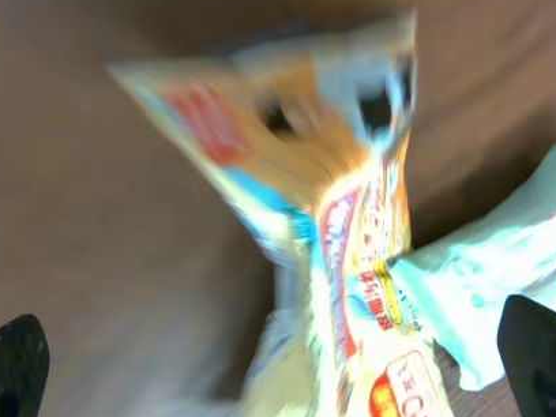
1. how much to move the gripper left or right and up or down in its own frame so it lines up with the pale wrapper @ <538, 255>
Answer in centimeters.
right 12.3 centimeters, then down 3.9 centimeters
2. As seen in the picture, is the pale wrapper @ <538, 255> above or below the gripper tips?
above
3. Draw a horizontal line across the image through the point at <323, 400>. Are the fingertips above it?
yes
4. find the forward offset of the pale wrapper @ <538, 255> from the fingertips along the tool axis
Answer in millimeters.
approx. 94 millimeters
